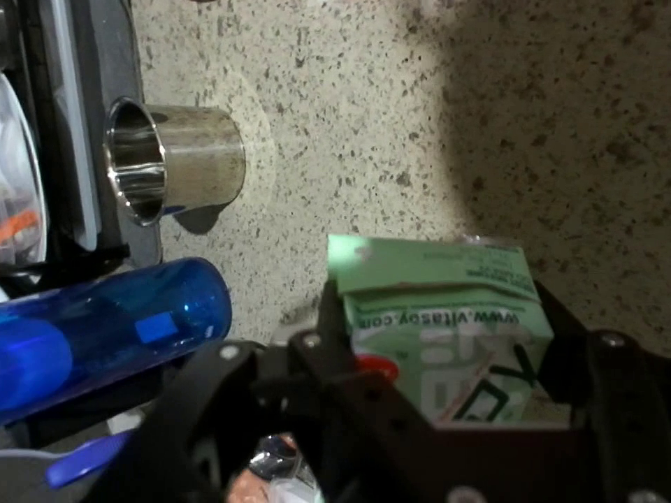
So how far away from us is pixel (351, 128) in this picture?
Relative to the camera, pixel (351, 128) sits at a depth of 33.5 cm.
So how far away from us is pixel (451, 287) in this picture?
Relative to the camera, pixel (451, 287) sits at a depth of 14.8 cm.
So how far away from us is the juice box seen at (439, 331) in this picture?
Relative to the camera, the juice box seen at (439, 331) sits at a depth of 13.5 cm.
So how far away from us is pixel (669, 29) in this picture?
Relative to the camera, pixel (669, 29) sits at a depth of 21.6 cm.
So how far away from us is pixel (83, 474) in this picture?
Relative to the camera, pixel (83, 474) sits at a depth of 35.8 cm.
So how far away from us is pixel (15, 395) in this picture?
Relative to the camera, pixel (15, 395) sits at a depth of 36.9 cm.
